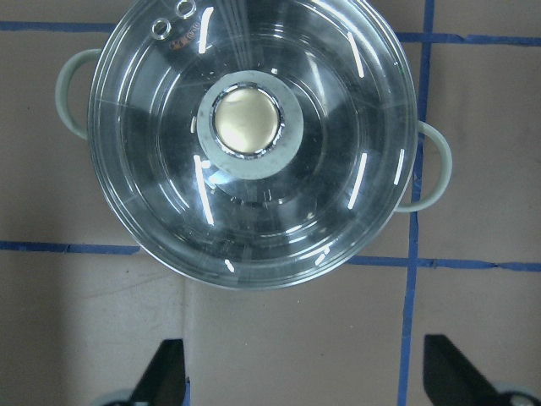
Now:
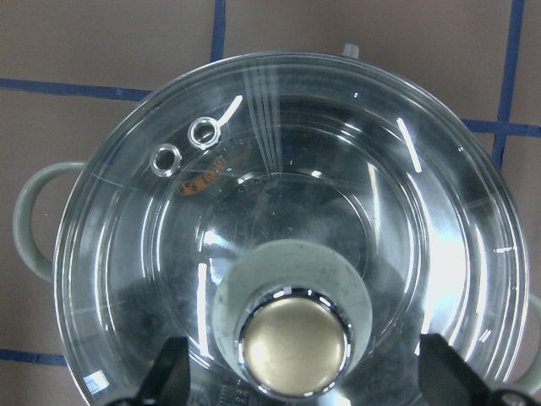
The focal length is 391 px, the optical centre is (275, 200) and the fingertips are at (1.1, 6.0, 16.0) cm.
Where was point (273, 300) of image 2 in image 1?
[232, 89]
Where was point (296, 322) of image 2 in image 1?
[246, 101]
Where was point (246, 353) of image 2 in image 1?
[215, 122]
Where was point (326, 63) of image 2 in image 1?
out of view
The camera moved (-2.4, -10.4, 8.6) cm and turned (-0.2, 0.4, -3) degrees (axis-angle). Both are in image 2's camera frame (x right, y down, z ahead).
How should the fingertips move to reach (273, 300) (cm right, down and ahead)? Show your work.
Match in image 1: (232, 89)
Lens distortion: small
Corrected for the turn = (232, 89) rotated by (0.2, -0.4, 3) degrees = (235, 85)
Disparity in y = 85 − 300 = -215 px
Pixels from centre = 85 − 200 = -115 px
Depth = (focal length × move down − pixels from centre × move ahead) ÷ disparity = (391 × (-10.4) − (-115) × 8.6) ÷ (-215) = (-4066.4 − (-989)) ÷ (-215) = -3077.4 ÷ (-215) = 14.3 cm
Right of the camera = (x − centre x) × depth ÷ focal length = (273 − 275) × 14.3 ÷ 391 = -0.1 cm
Down from the camera = (y − centre y) × depth ÷ focal length = (300 − 200) × 14.3 ÷ 391 = 3.7 cm
From the fingertips = (right, down, depth) − fingertips = (-0.1, 3.7, 14.3) − (1.1, 6.0, 16.0) = (-1.2, -2.3, -1.7) cm
Is that point where the fingertips would close? no
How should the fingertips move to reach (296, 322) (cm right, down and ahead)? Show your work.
Match in image 1: (246, 101)
Lens distortion: small
Corrected for the turn = (246, 101) rotated by (0.2, -0.4, 3) degrees = (248, 98)
Disparity in y = 98 − 322 = -224 px
Pixels from centre = 98 − 200 = -102 px
Depth = (focal length × move down − pixels from centre × move ahead) ÷ disparity = (391 × (-10.4) − (-102) × 8.6) ÷ (-224) = (-4066.4 − (-877.2)) ÷ (-224) = -3189.2 ÷ (-224) = 14.2 cm
Right of the camera = (x − centre x) × depth ÷ focal length = (296 − 275) × 14.2 ÷ 391 = 0.8 cm
Down from the camera = (y − centre y) × depth ÷ focal length = (322 − 200) × 14.2 ÷ 391 = 4.4 cm
From the fingertips = (right, down, depth) − fingertips = (0.8, 4.4, 14.2) − (1.1, 6.0, 16.0) = (-0.3, -1.6, -1.8) cm
Is that point where the fingertips would close? maybe
